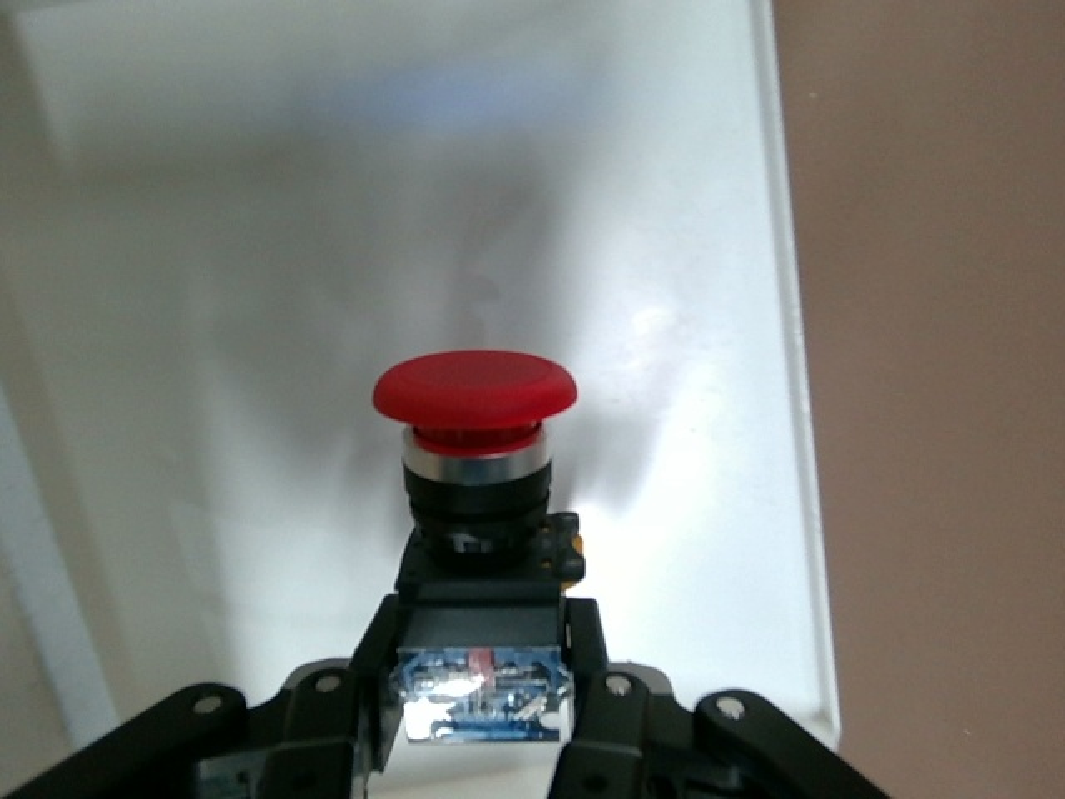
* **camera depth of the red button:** 120mm
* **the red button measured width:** 39mm
